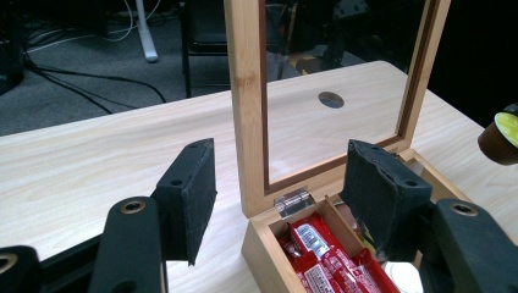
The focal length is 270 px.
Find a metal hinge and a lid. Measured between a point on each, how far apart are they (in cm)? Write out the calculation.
Metal hinge: pixel (297, 200), depth ≈ 25.0 cm
Lid: pixel (320, 106), depth ≈ 23.5 cm
Difference in the image plane ≈ 8.8 cm
Depth difference = 25.0 − 23.5 = 1.5 cm
Total distance = √(difference in the image plane² + depth difference²) = √(8.8² + 1.5²) = 8.9 cm
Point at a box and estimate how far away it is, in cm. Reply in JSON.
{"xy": [266, 184], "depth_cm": 23.1}
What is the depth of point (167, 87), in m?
1.445
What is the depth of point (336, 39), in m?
0.212
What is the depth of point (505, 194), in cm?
39.4
